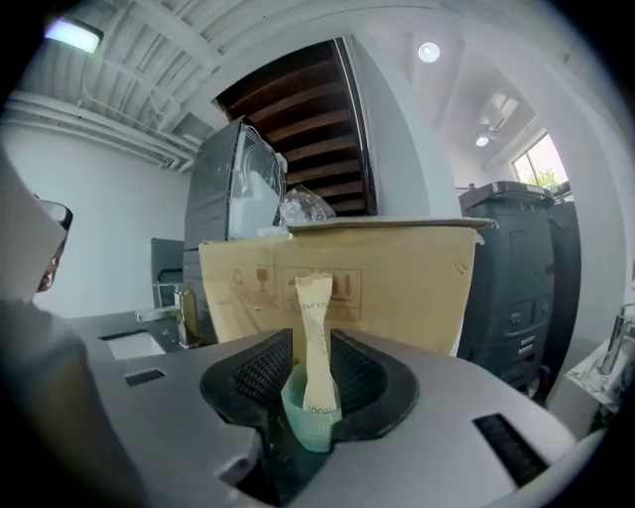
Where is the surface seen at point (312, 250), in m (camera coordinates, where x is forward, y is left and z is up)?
(0.183, 0.006, 0.004)

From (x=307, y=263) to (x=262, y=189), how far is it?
2.721 feet

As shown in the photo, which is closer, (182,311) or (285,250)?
(285,250)

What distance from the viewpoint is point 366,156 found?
1452 mm

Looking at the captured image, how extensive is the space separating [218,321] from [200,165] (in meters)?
1.06

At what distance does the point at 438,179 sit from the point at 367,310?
430mm

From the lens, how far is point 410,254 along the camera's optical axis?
0.14 meters

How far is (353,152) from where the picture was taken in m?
1.42

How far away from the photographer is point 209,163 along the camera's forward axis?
74.1 cm

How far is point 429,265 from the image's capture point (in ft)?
0.46

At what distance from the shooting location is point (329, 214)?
38.9cm

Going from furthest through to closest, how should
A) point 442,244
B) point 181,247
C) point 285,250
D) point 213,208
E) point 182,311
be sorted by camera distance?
point 181,247, point 213,208, point 182,311, point 285,250, point 442,244

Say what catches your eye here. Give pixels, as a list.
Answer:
- upright toothbrush (316, 338)
- green cup (310, 428)

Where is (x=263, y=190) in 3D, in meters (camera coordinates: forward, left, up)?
(0.846, 0.325, 0.382)

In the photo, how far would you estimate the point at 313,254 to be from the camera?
0.18m

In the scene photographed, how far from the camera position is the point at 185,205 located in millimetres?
1811

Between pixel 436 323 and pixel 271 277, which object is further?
pixel 271 277

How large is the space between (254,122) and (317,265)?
182.9 cm
